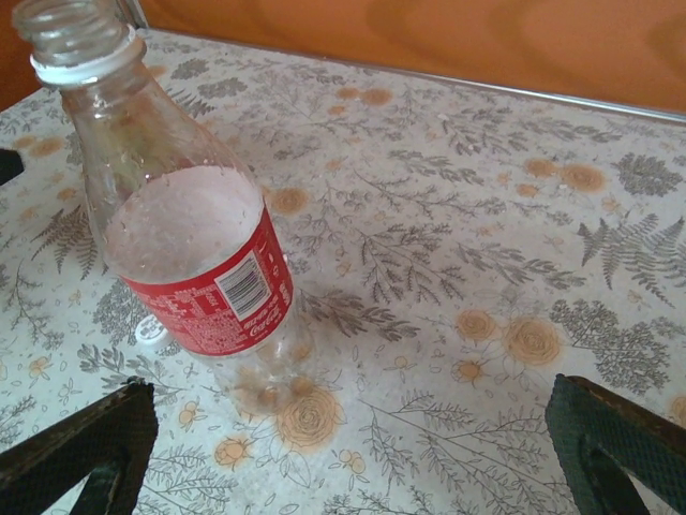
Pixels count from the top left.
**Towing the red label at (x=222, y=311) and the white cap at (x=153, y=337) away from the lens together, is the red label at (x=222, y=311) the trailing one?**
Yes

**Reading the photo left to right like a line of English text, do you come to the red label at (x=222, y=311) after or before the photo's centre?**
Before

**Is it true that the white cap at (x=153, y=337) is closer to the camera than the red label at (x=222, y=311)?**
No

